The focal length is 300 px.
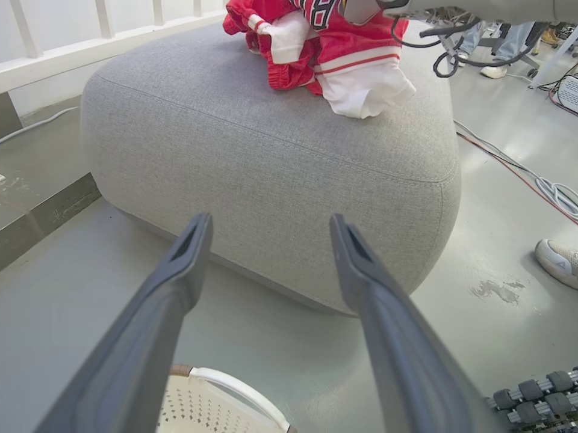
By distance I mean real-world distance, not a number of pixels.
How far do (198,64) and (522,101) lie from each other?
6.999 ft

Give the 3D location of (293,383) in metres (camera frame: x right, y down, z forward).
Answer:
(0.006, 0.249, 0.443)

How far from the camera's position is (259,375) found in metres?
0.441

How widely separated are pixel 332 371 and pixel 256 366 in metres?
0.118

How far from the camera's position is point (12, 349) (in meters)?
0.378

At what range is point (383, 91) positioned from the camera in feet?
1.050

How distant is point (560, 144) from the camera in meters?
1.398

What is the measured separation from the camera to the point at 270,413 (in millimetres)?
278

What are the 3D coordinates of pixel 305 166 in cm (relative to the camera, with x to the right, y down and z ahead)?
(1.8, -5.4, 32.0)

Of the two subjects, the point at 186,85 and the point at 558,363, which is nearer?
the point at 186,85

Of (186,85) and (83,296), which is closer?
(186,85)

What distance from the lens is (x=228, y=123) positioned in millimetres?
330

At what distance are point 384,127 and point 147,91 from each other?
0.289 metres

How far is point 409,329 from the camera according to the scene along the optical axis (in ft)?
0.226

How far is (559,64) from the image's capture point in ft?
7.266

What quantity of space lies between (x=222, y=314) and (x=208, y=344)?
0.181 feet

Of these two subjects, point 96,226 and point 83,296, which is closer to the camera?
point 83,296
